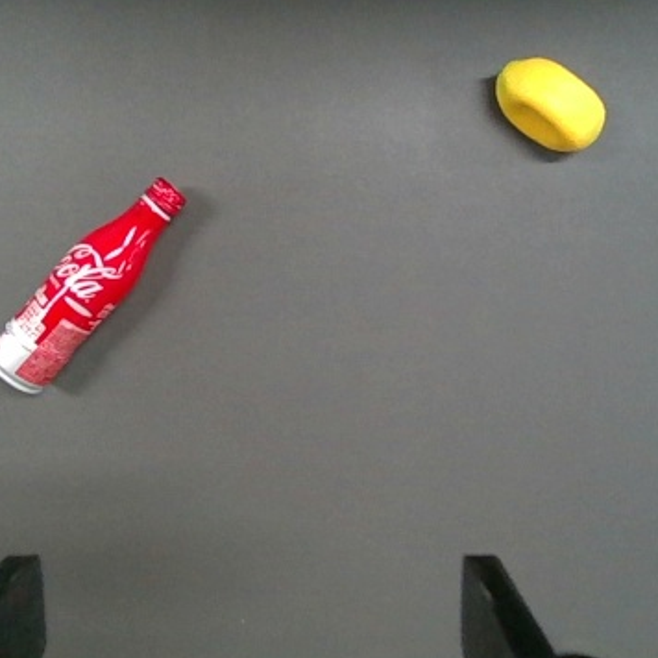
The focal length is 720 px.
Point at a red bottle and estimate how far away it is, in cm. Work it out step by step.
Location: (98, 272)
Opposite edges: (4, 380), (173, 187)
Apparent span = √((173 − 4)² + (380 − 187)²) = 257 px
Physical span ≈ 18.7 cm
Distance from the camera = focal length × physical span ÷ apparent span = 720 × 18.7 ÷ 257 = 52.4 cm
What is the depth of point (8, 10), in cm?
54.3
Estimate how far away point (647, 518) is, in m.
0.582
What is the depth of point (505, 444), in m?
0.575
